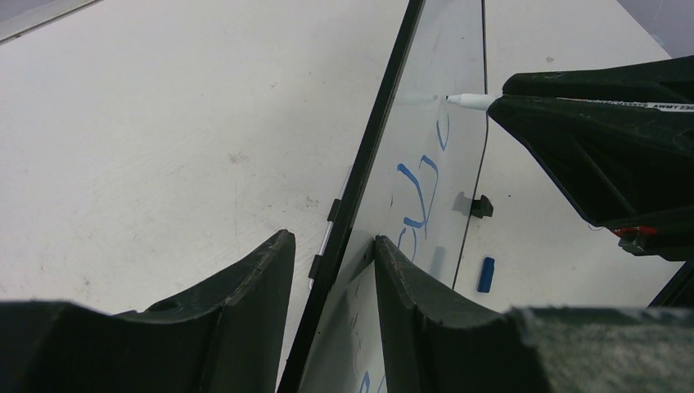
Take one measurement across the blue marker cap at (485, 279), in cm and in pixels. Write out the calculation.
Physical size: about 4.1 cm
Edge pixels: (482, 292), (490, 258)
Size in the image = sqrt((490 - 482)^2 + (292 - 258)^2) = 35 px
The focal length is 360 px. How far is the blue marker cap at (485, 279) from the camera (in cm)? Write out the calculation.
Distance from the camera = focal length * physical size / size in the image = 360 * 4.1 / 35 = 42.2 cm
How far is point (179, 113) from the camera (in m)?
0.408
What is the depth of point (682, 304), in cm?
43.3
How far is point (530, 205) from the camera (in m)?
0.444
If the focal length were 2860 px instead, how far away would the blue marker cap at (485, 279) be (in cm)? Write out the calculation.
Distance from the camera = focal length * physical size / size in the image = 2860 * 4.1 / 35 = 335.0 cm
